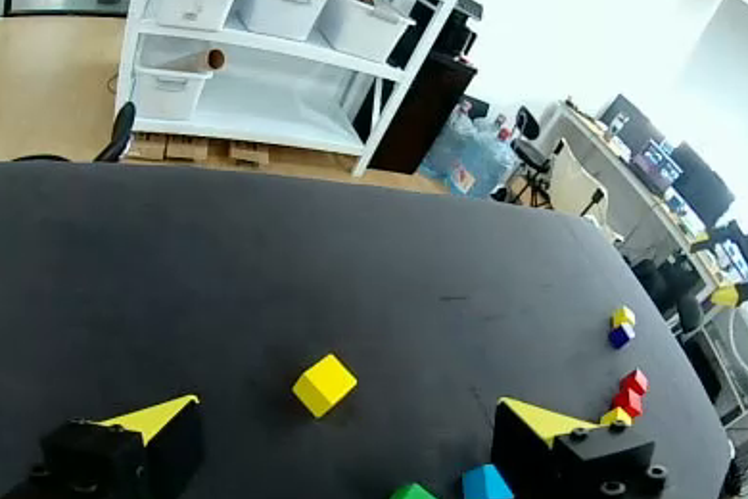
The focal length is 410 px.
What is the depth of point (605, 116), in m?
2.693
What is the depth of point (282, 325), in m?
0.332
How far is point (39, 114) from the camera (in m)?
1.434
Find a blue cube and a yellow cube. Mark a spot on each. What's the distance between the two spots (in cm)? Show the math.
Blue cube: pixel (488, 488), depth ≈ 26.1 cm
Yellow cube: pixel (325, 382), depth ≈ 27.9 cm
Gap across the image ≈ 15.3 cm
Depth gap = 27.9 − 26.1 = 1.8 cm
Distance = √(gap across the image² + depth gap²) = √(15.3² + 1.8²) = 15.4 cm
